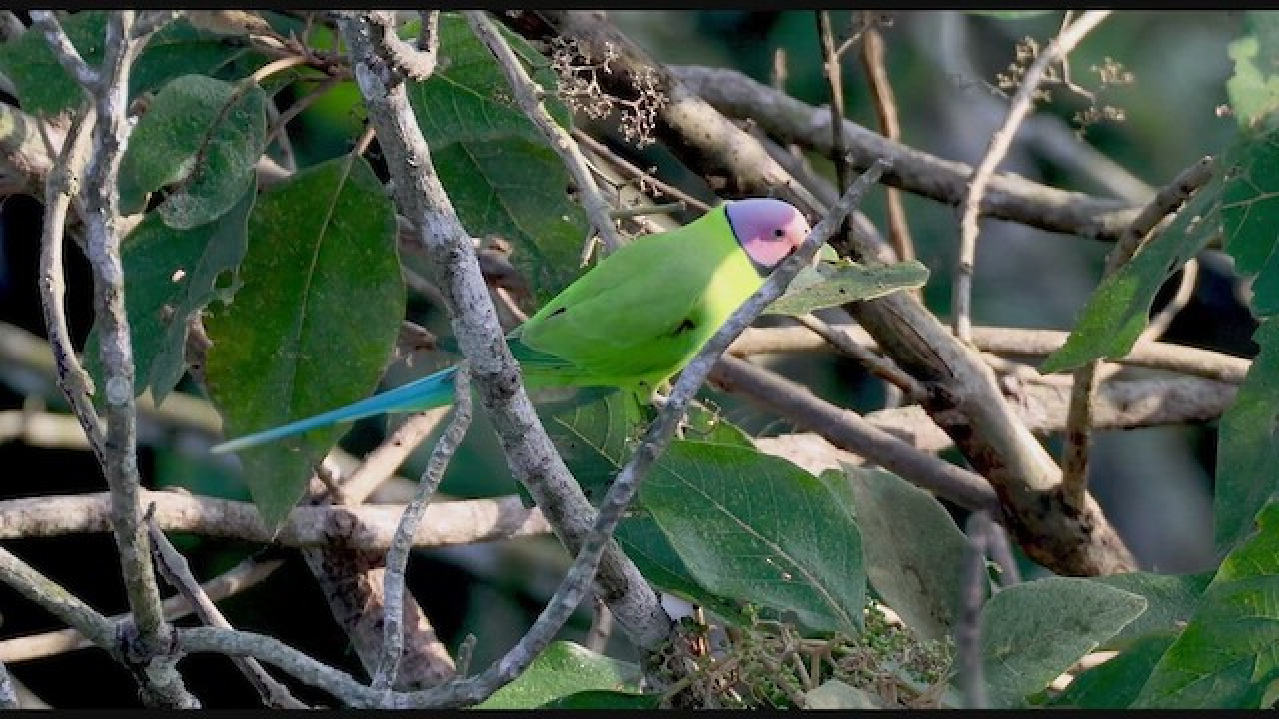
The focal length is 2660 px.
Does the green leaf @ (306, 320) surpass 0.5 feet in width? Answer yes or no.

No.

